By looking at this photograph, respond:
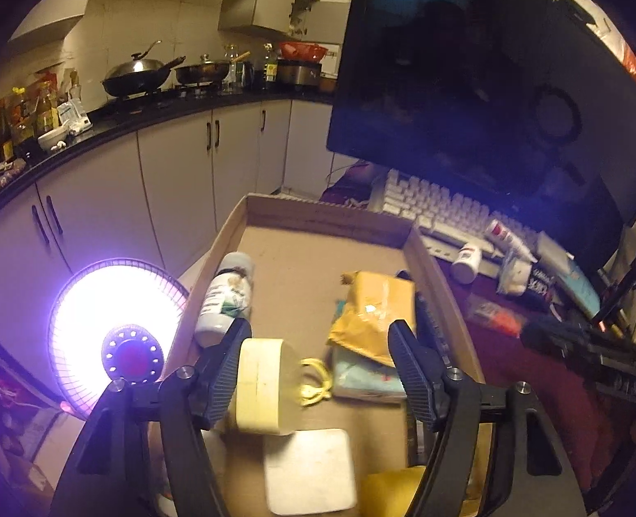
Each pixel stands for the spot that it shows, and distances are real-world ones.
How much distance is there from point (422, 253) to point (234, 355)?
229 mm

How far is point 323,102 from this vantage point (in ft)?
4.62

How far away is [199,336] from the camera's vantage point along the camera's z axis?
0.14 meters

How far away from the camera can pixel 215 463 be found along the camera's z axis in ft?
0.34

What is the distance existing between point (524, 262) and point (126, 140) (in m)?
1.01

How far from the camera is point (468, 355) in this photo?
6.30 inches

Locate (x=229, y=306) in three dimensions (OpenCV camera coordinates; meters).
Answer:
(-0.057, 0.031, 0.154)

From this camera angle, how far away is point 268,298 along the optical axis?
0.21 metres

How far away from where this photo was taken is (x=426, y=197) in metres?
0.37

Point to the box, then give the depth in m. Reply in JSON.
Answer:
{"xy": [256, 224], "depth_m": 0.286}

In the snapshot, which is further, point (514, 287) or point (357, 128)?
point (357, 128)

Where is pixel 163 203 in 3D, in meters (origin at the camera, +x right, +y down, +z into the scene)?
(-0.608, -0.217, 0.846)

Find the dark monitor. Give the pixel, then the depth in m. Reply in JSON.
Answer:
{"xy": [486, 76], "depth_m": 0.235}

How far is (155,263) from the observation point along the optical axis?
907 millimetres

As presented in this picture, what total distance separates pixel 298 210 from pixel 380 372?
7.70 inches

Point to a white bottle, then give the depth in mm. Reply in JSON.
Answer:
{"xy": [225, 298], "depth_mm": 158}

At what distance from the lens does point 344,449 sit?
0.346ft

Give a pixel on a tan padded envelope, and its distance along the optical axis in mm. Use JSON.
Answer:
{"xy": [375, 315], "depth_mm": 160}

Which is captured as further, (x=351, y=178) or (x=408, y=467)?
(x=351, y=178)

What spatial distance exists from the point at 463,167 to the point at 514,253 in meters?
0.17

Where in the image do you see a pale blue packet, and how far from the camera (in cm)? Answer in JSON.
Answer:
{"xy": [363, 376], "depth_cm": 14.1}

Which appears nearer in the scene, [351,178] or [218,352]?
[218,352]
